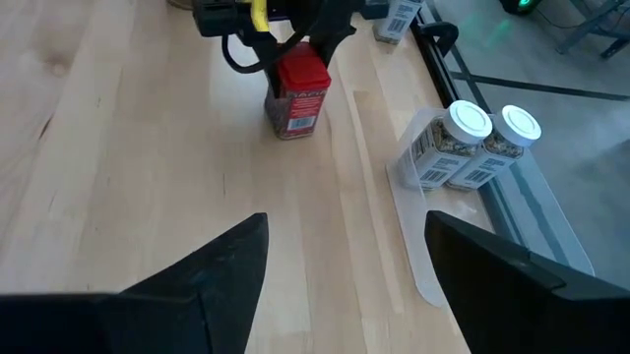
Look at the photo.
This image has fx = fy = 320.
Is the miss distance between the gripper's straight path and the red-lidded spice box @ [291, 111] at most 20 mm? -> No
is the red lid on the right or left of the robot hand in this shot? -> Left
